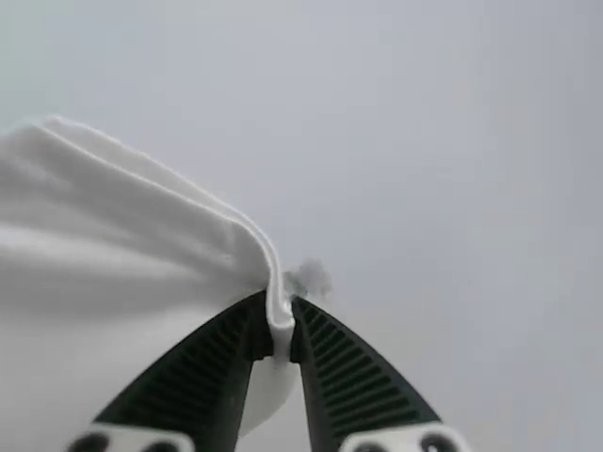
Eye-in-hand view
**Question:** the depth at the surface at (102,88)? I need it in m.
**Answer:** around 0.246 m

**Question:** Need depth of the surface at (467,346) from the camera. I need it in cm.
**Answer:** around 32.0 cm

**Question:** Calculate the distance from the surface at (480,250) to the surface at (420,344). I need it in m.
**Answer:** around 0.084 m

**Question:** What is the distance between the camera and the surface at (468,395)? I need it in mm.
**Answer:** around 321 mm

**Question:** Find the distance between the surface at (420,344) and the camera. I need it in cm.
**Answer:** around 30.9 cm

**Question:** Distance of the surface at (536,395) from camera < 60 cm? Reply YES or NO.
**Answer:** YES

